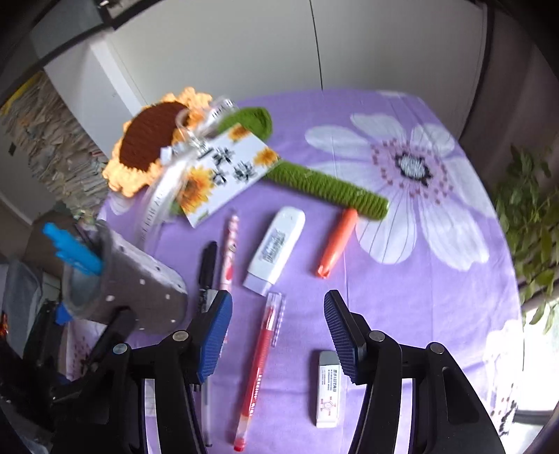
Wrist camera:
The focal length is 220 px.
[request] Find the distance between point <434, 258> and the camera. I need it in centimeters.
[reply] 15.7
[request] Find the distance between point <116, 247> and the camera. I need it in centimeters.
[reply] 10.9
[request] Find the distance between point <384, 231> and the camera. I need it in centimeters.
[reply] 17.9
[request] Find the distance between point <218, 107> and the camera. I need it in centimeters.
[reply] 23.2
